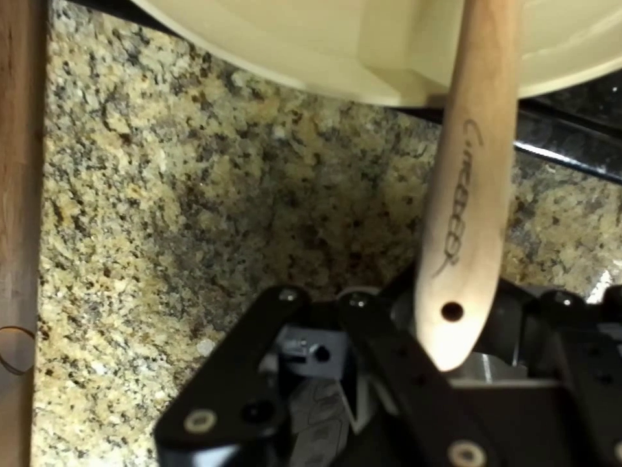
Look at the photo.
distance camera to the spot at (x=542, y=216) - 27.2 cm
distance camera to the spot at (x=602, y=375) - 8.5 cm
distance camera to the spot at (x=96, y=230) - 33.7 cm
